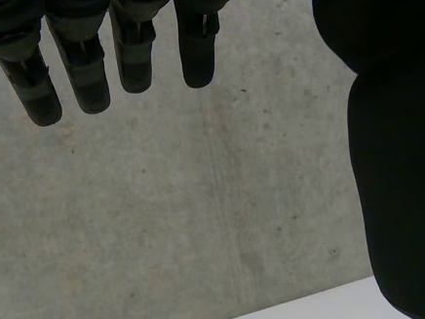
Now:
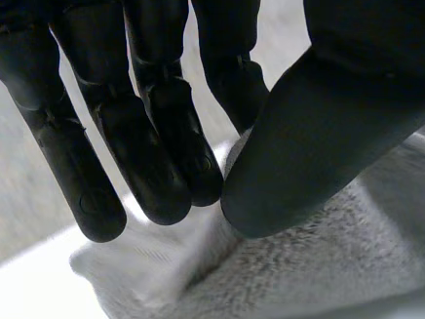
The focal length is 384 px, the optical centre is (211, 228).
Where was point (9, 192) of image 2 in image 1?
[112, 303]
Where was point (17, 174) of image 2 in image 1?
[123, 290]
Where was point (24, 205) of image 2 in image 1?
[121, 316]
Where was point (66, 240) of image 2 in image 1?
out of view
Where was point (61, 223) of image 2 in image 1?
out of view
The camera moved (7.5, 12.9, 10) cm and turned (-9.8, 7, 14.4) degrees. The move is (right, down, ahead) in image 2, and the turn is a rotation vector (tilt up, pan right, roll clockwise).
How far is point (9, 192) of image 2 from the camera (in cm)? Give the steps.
Match in image 1: (112, 303)
Lens distortion: small
Corrected for the turn = (112, 303) rotated by (9.8, -7, -14.4) degrees = (78, 267)
Shift in y = 267 - 192 = 75 px
Pixels from centre = 267 - 228 = 39 px
Depth = (focal length * move down - pixels from centre * move ahead) / shift = (384 * 12.9 - 39 * 10) / 75 = (4953.6 - 390) / 75 = 4563.6 / 75 = 60.8 cm
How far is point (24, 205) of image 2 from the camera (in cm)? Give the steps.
Match in image 1: (121, 316)
Lens distortion: small
Corrected for the turn = (121, 316) rotated by (9.8, -7, -14.4) degrees = (91, 277)
Shift in y = 277 - 205 = 72 px
Pixels from centre = 277 - 228 = 49 px
Depth = (focal length * move down - pixels from centre * move ahead) / shift = (384 * 12.9 - 49 * 10) / 72 = (4953.6 - 490) / 72 = 4463.6 / 72 = 62.0 cm
